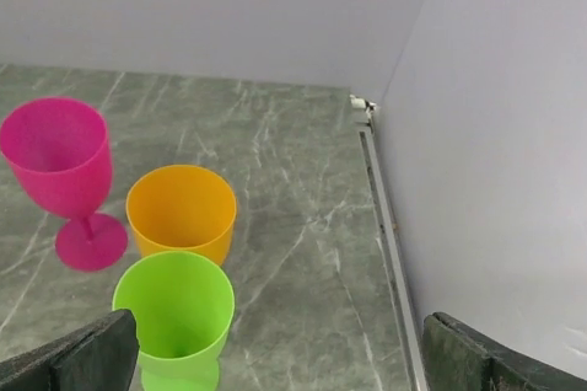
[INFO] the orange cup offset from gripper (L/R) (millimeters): 99 left
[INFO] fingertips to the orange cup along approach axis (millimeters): 220
